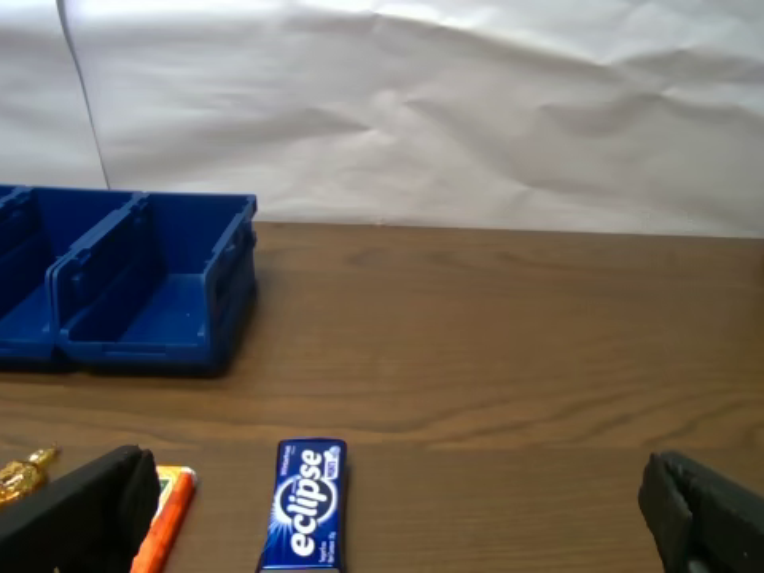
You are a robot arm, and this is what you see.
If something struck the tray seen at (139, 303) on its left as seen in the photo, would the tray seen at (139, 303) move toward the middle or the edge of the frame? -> The middle.
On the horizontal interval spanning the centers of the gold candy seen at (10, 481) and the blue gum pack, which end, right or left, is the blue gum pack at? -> Right.
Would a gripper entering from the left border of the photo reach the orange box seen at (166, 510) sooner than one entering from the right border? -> Yes.
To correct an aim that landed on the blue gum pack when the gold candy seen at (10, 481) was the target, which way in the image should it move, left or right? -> Left.
